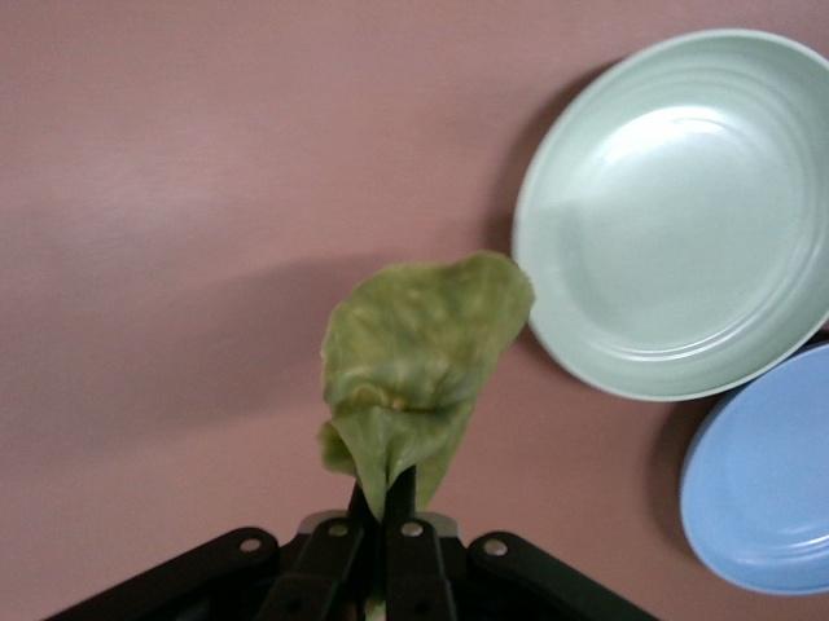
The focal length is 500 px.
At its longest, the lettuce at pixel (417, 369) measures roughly 8 cm.
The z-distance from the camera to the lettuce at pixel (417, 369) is 16 cm.
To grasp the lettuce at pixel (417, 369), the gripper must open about 5 cm.
